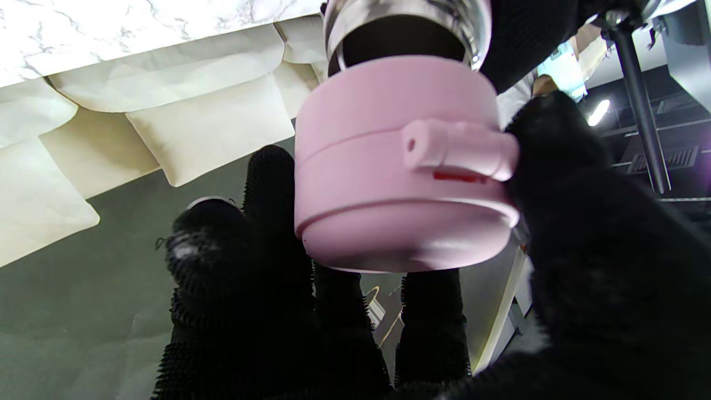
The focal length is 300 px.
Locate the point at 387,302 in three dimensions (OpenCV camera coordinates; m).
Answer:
(0.103, 0.256, 0.784)

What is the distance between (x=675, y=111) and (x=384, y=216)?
526.0 centimetres

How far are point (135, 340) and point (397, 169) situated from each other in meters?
0.557

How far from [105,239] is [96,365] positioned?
0.592 ft

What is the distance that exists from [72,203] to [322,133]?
0.538 metres

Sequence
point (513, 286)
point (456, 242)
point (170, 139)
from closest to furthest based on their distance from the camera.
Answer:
point (456, 242) → point (170, 139) → point (513, 286)

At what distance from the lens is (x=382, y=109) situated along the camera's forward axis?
0.079 meters

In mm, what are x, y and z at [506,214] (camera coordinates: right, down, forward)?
(42, 3, 80)

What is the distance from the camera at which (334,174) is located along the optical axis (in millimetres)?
80

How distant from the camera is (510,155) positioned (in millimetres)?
75

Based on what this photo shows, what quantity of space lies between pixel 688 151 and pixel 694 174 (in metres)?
0.378

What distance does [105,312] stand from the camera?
1.458ft

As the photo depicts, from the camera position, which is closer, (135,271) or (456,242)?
(456,242)

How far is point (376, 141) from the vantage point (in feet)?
0.252

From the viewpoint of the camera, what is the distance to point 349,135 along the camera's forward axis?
80 mm

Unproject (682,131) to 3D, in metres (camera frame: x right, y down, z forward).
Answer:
(3.871, -0.834, 3.417)

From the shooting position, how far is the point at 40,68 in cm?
32.7

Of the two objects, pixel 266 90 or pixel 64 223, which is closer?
pixel 64 223

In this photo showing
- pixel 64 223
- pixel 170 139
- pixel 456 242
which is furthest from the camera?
pixel 170 139

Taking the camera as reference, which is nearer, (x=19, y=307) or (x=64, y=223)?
(x=19, y=307)

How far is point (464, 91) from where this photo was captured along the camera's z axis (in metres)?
0.084

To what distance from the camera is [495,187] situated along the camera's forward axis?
7.7cm

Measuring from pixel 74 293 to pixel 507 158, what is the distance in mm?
573
